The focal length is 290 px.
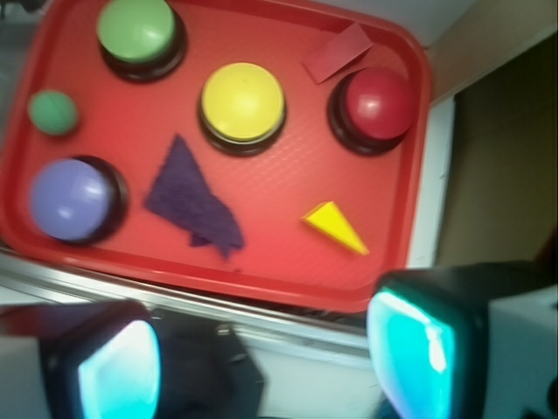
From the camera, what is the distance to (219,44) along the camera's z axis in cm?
31.9

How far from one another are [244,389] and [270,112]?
26.7 cm

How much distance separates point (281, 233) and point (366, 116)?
14.9 centimetres

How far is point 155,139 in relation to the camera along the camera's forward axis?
0.307 metres

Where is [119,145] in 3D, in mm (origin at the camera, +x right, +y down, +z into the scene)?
(-158, -74, 305)

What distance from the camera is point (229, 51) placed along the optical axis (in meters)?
0.319

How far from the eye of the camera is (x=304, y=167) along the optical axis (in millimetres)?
315

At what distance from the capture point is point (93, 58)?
30.9cm

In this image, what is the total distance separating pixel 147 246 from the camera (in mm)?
302

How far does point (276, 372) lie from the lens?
0.291m

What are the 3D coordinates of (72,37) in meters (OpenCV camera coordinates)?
(-0.225, -0.205, 0.308)

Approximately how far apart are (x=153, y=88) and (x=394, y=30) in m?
0.278

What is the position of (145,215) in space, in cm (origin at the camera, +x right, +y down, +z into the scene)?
(-12.7, 0.2, 30.2)

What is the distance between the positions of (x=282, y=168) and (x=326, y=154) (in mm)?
51

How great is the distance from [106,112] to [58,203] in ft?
0.369

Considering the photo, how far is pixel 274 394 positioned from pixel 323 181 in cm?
23.0

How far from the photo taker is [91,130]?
0.997 feet

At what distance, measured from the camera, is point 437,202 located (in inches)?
12.93
